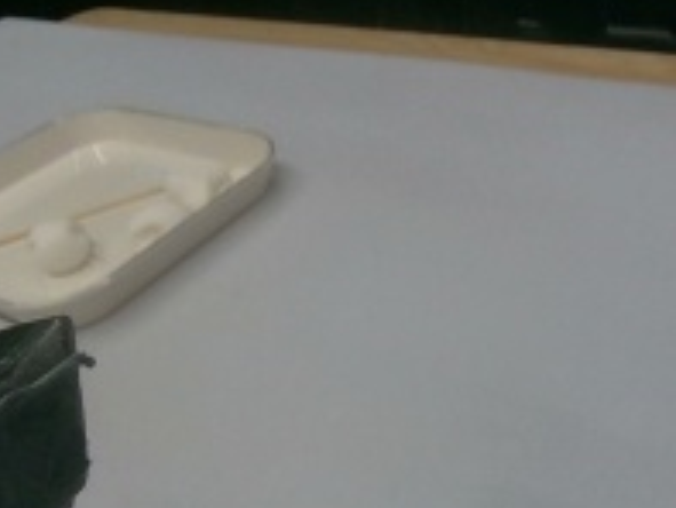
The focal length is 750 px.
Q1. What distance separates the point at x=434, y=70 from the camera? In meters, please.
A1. Approximately 0.460 metres.

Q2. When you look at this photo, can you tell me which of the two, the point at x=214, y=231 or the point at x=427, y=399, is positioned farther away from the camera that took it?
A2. The point at x=214, y=231 sits farther back.

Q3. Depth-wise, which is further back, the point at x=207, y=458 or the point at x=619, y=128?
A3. The point at x=619, y=128, by depth.

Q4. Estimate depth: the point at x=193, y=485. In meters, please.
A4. Close to 0.218 metres.

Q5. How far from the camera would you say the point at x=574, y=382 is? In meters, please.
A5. About 0.231 metres.

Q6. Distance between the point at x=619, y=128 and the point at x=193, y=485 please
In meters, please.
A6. Around 0.268 metres, point to point.

